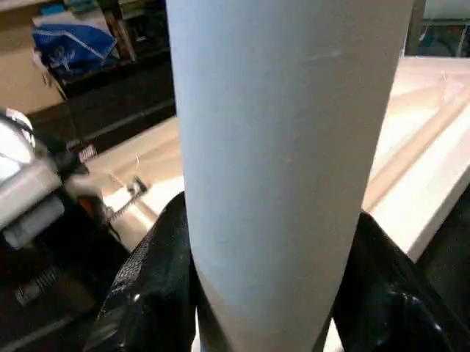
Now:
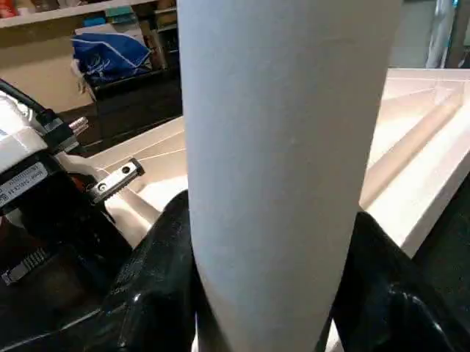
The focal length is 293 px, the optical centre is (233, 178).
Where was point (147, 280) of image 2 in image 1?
on the gripper
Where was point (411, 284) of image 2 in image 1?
on the gripper
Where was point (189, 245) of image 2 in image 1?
on the gripper
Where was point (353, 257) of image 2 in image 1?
on the gripper
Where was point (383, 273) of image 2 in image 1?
on the gripper
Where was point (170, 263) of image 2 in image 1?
on the gripper
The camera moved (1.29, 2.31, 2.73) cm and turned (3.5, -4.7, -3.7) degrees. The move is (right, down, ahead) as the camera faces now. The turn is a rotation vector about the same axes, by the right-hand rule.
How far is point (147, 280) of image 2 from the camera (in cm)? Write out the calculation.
Same point in image 1: it moves with the camera, so can't triangulate
Estimated depth ≈ 6.0 cm
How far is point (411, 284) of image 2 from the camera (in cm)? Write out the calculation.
Same point in image 1: it moves with the camera, so can't triangulate
Estimated depth ≈ 5.9 cm
